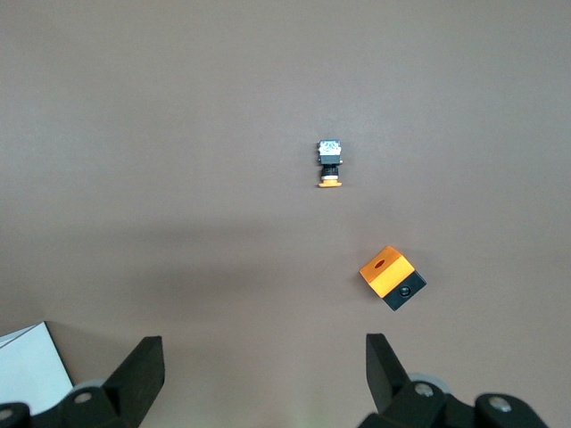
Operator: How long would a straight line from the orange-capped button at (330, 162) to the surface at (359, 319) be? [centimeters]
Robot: ~29.5 cm
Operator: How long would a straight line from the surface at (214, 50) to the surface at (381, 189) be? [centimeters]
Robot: ~36.8 cm
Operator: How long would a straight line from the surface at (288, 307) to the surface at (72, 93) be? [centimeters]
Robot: ~52.8 cm
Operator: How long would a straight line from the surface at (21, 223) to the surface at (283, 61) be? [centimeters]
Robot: ~54.1 cm
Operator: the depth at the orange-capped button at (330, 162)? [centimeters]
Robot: ~57.2 cm
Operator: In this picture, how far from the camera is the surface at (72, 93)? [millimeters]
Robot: ~580 mm
